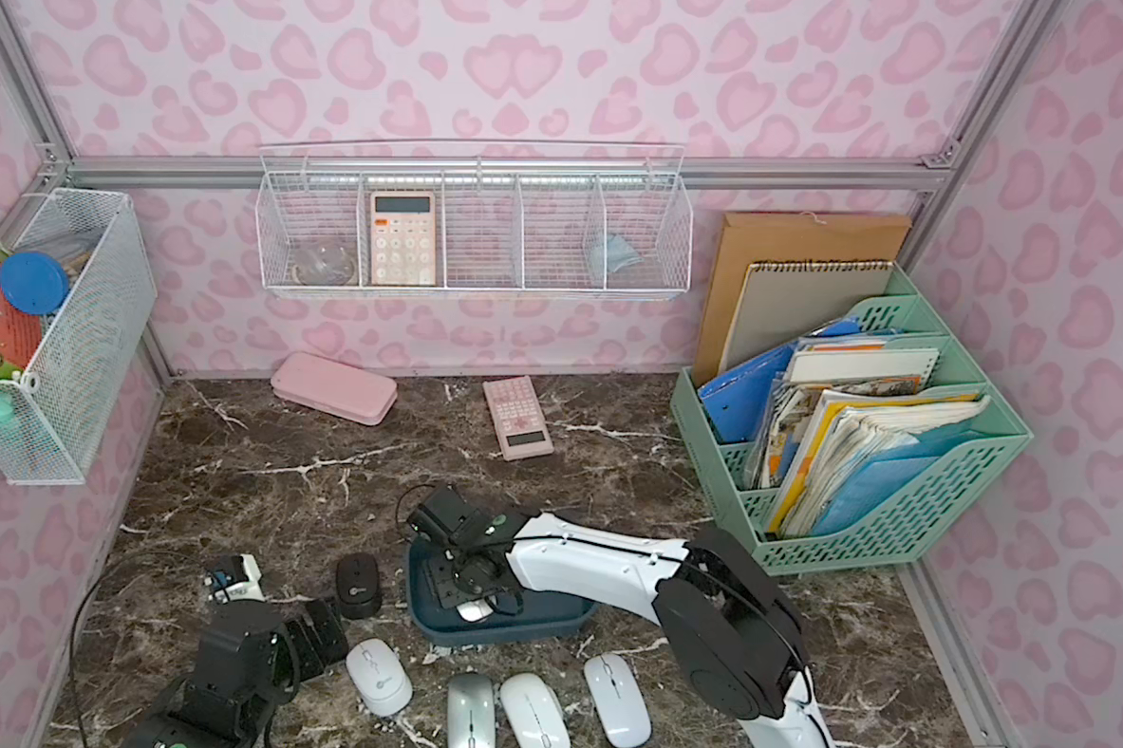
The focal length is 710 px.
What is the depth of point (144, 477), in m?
1.098
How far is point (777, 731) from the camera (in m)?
0.566
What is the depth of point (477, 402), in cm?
119.4
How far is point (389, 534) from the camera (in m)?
1.029
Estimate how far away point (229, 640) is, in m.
0.572
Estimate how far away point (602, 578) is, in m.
0.609
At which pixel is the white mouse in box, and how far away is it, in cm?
(617, 697), 85.2 cm
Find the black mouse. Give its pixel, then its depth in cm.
(358, 575), 95.7 cm
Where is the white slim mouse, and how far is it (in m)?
(539, 721), 0.830 m
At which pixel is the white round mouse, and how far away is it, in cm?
(375, 670), 87.1 cm
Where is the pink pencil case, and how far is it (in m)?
(315, 382), 1.200 m
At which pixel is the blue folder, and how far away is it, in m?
(731, 404), 1.021 m
